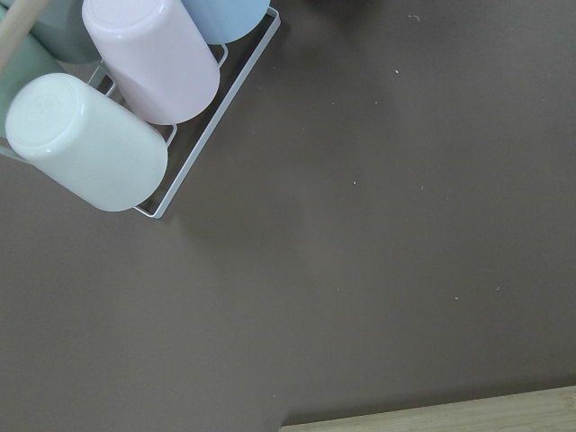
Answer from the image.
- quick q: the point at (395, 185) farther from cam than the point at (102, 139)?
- Yes.
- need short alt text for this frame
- Pastel cups sit on a wire rack on a dark, speckled surface.
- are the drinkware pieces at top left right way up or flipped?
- They are flipped upside down.
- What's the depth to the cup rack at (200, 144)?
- Approximately 399 millimetres.
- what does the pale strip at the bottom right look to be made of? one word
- Wood
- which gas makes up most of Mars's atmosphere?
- Carbon dioxide
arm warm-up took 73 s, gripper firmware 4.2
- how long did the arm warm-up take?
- 73 s
